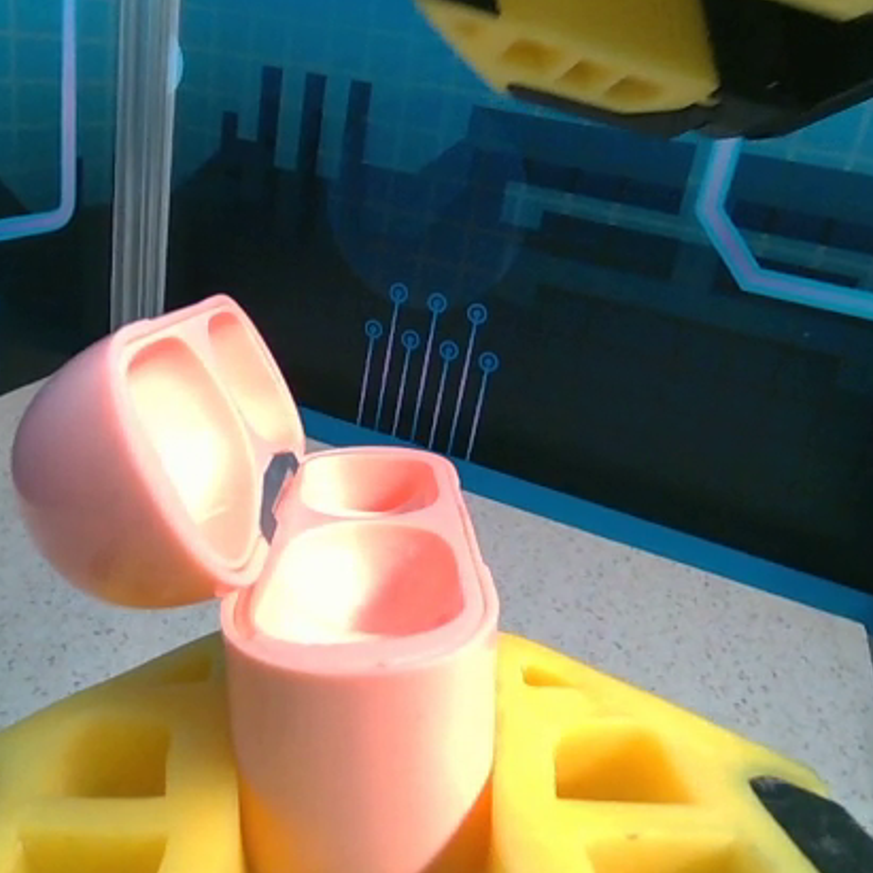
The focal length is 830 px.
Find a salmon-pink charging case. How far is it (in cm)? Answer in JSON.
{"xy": [170, 489], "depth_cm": 5.8}
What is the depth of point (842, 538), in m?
0.625
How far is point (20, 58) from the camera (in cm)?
65.0
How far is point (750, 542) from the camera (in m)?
0.657
